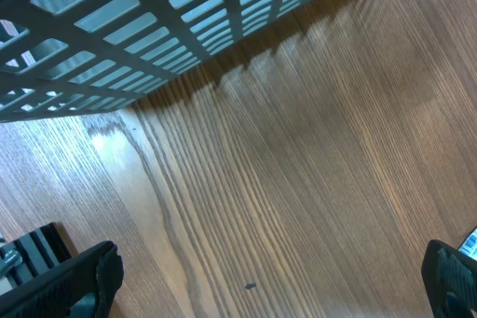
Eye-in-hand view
Up or down relative to the camera picture to get the arm pointing at the light grey slatted basket at (82,43)?
up
Estimate how much forward motion is left before the fingertips draw level with the light grey slatted basket at (82,43). In meters, please.
0.073 m
